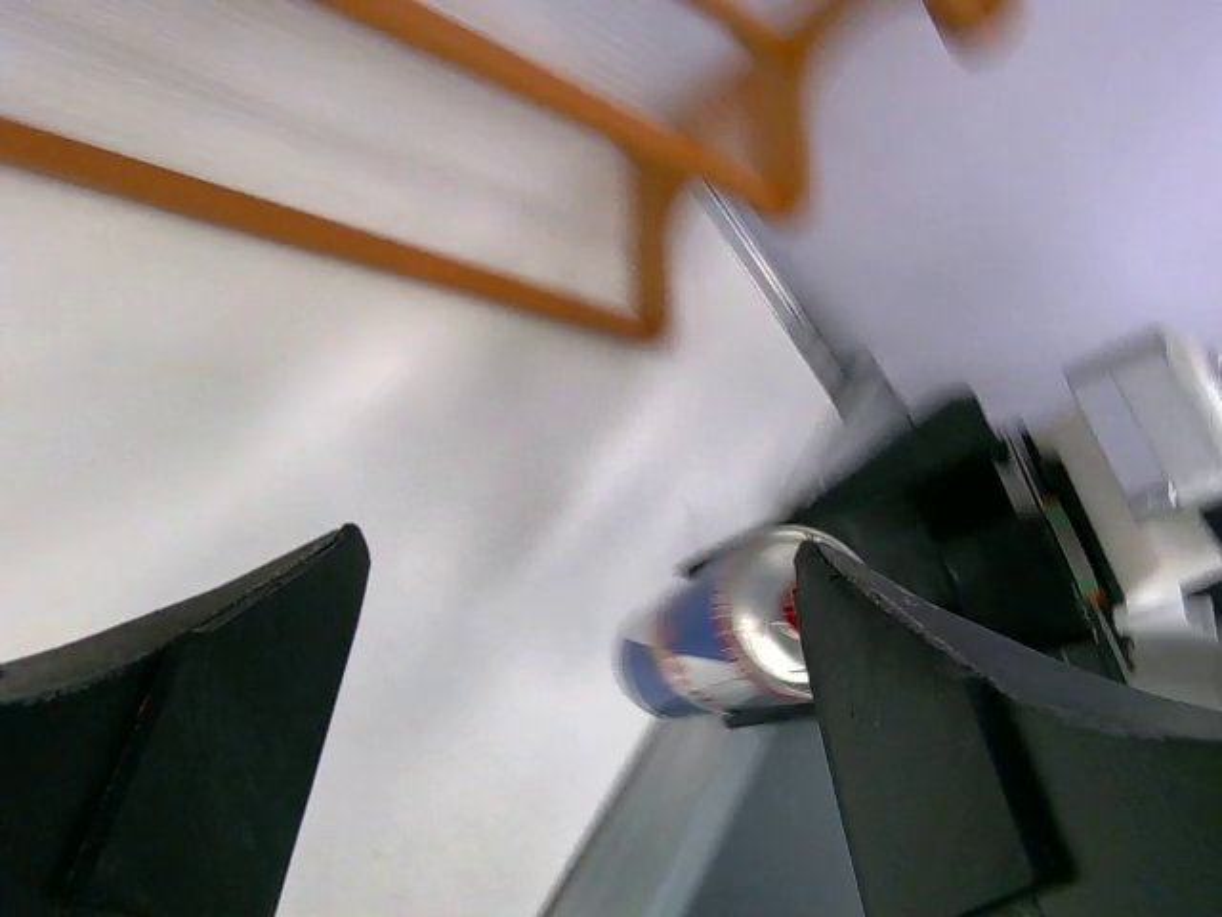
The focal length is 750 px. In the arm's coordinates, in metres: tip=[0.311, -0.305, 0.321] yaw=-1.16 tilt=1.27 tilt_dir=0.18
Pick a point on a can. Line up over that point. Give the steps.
Can: at (718, 644)
Going straight down, the gripper lands at: (246, 642)
Error right in the picture ≈ 0.090 m
Error up in the picture ≈ -0.009 m
Picture right, in the arm's axes = (cos(yaw), sin(yaw)) = (cos(-1.16), sin(-1.16)) = (0.399, -0.917)
Picture up, in the arm's axes = (-sin(yaw), cos(yaw)) = (0.917, 0.399)
Move = error right × picture right + error up × picture up = 0.090 × (0.399, -0.917) + (-0.009) × (0.917, 0.399) = (0.028, -0.086) m
New position = tip + move = (0.311, -0.305) + (0.028, -0.086) = (0.339, -0.391) m
Length of the move = √(0.028² + (-0.086)²) = 0.090 m
Lined up to begin with (within 0.02 m)? 0.090 ≥ 0.02, so no
